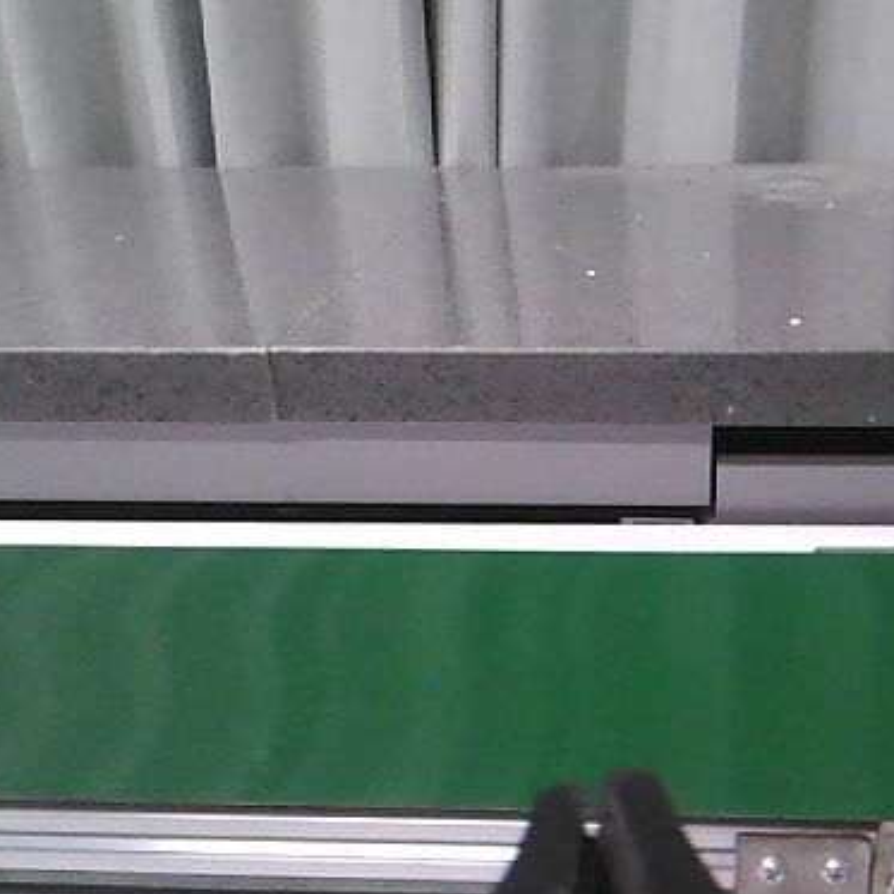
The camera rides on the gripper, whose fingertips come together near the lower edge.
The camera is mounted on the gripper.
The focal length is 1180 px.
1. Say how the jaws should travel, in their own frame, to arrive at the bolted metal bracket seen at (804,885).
right 0.050 m, down 0.111 m, forward 0.149 m
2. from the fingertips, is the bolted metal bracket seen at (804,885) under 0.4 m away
yes
